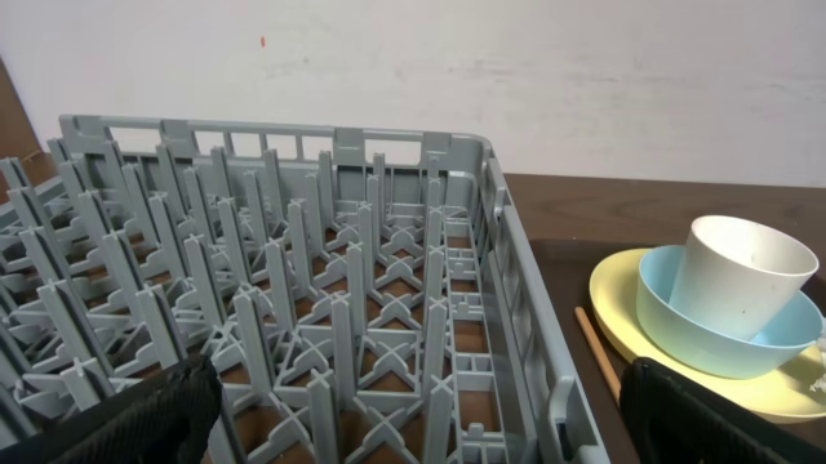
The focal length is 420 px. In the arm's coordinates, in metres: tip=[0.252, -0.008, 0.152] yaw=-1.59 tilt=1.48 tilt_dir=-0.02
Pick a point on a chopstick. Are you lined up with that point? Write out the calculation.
Chopstick: pixel (609, 374)
Where the gripper would land if lowered straight down: below the picture
Offset right in the picture ≈ 0.147 m
Offset up in the picture ≈ 0.142 m
Picture right, in the arm's axes = (cos(yaw), sin(yaw)) = (cos(-1.59), sin(-1.59)) = (-0.019, -1.000)
Picture up, in the arm's axes = (-sin(yaw), cos(yaw)) = (1.000, -0.019)
Move = offset right × picture right + offset up × picture up = 0.147 × (-0.019, -1.000) + 0.142 × (1.000, -0.019) = (0.139, -0.150) m
Target = tip + move = (0.252, -0.008) + (0.139, -0.150) = (0.391, -0.158) m
Distance to move = √(0.139² + (-0.150)²) = 0.205 m
Lined up (within 0.02 m)? 0.205 ≥ 0.02, so no
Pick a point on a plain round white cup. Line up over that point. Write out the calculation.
Plain round white cup: pixel (727, 294)
Where the gripper would land if lowered straight down: below the picture
Offset right in the picture ≈ 0.217 m
Offset up in the picture ≈ 0.159 m
Picture right, in the arm's axes = (cos(yaw), sin(yaw)) = (cos(-1.59), sin(-1.59)) = (-0.019, -1.000)
Picture up, in the arm's axes = (-sin(yaw), cos(yaw)) = (1.000, -0.019)
Move = offset right × picture right + offset up × picture up = 0.217 × (-0.019, -1.000) + 0.159 × (1.000, -0.019) = (0.155, -0.220) m
Target = tip + move = (0.252, -0.008) + (0.155, -0.220) = (0.407, -0.228) m
Distance to move = √(0.155² + (-0.220)²) = 0.269 m
Lined up before moving (within 0.02 m)? 0.269 ≥ 0.02, so no
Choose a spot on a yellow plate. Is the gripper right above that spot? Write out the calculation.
Yellow plate: pixel (776, 395)
Where the gripper would land if lowered straight down: below the picture
Offset right in the picture ≈ 0.259 m
Offset up in the picture ≈ 0.127 m
Picture right, in the arm's axes = (cos(yaw), sin(yaw)) = (cos(-1.59), sin(-1.59)) = (-0.019, -1.000)
Picture up, in the arm's axes = (-sin(yaw), cos(yaw)) = (1.000, -0.019)
Move = offset right × picture right + offset up × picture up = 0.259 × (-0.019, -1.000) + 0.127 × (1.000, -0.019) = (0.122, -0.261) m
Target = tip + move = (0.252, -0.008) + (0.122, -0.261) = (0.374, -0.269) m
Distance to move = √(0.122² + (-0.261)²) = 0.288 m
Lined up (within 0.02 m)? 0.288 ≥ 0.02, so no
